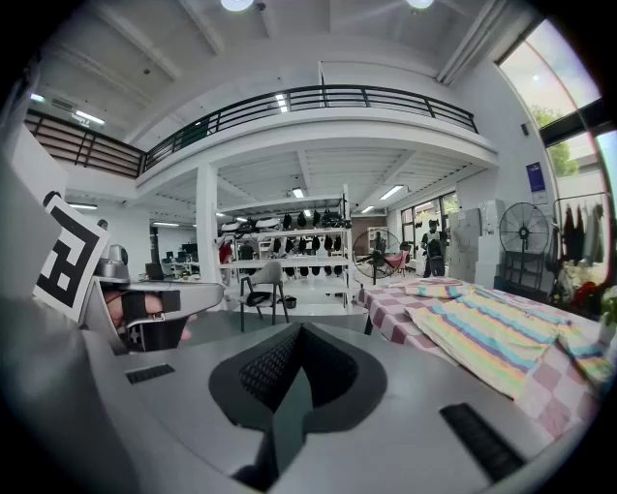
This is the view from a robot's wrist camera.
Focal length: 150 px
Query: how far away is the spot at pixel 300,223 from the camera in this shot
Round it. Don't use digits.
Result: two hundred twenty-nine centimetres
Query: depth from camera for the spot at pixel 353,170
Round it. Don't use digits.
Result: three hundred two centimetres
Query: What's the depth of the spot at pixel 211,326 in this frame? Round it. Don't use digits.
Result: one hundred fifty centimetres
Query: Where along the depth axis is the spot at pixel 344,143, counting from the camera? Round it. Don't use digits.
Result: one hundred seventy-six centimetres
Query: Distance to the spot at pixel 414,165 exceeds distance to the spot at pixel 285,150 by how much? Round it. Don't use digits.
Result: seventy-four centimetres
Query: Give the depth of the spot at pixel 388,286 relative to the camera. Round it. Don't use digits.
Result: seventy-four centimetres
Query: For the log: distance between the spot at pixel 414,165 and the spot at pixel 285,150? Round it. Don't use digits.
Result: two hundred seventy-six centimetres
